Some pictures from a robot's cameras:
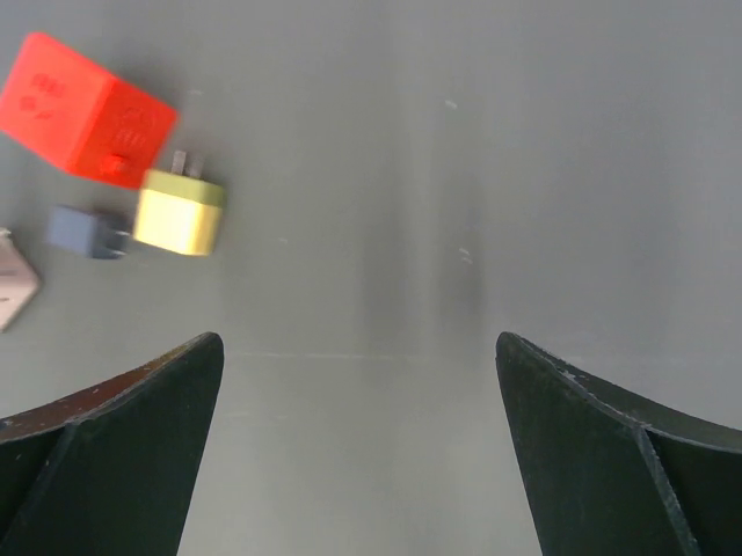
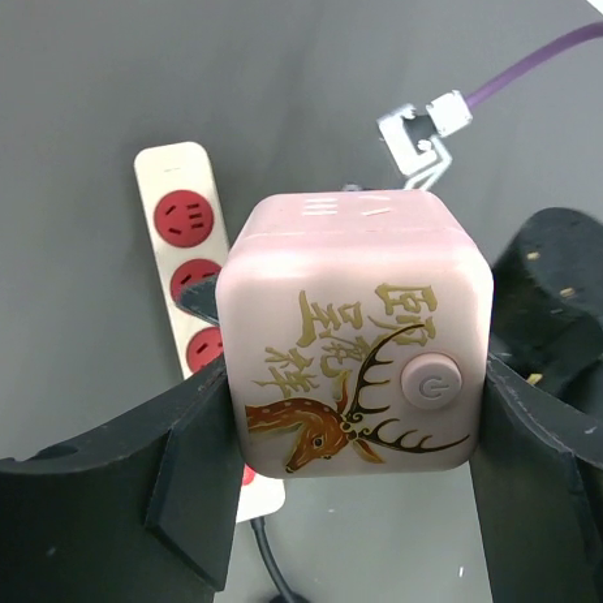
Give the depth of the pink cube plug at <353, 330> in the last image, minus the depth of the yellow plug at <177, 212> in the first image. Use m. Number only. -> -0.169
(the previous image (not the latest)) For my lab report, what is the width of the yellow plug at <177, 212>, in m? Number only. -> 0.049
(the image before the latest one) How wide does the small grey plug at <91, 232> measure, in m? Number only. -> 0.030
